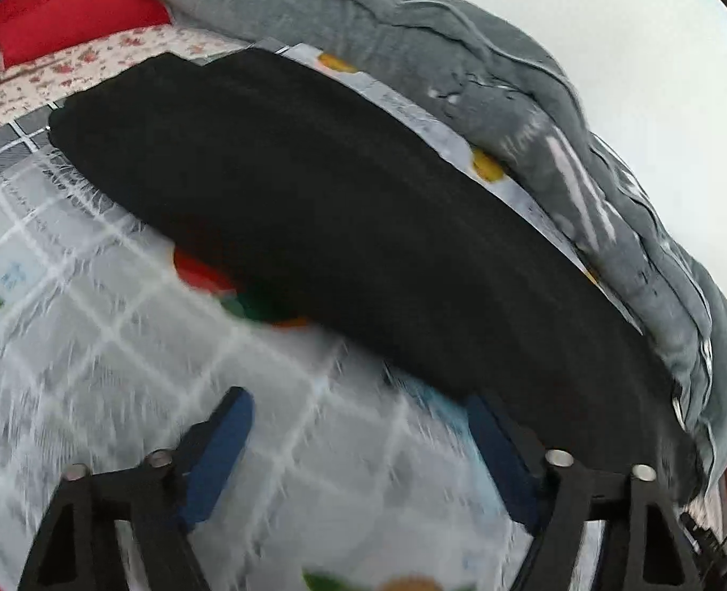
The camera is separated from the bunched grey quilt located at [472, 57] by 15 inches.
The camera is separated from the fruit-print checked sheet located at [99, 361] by 4 inches.
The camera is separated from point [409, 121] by 14 inches.
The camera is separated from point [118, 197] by 5 inches.
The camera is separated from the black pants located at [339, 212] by 7 inches.
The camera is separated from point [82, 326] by 4 inches.
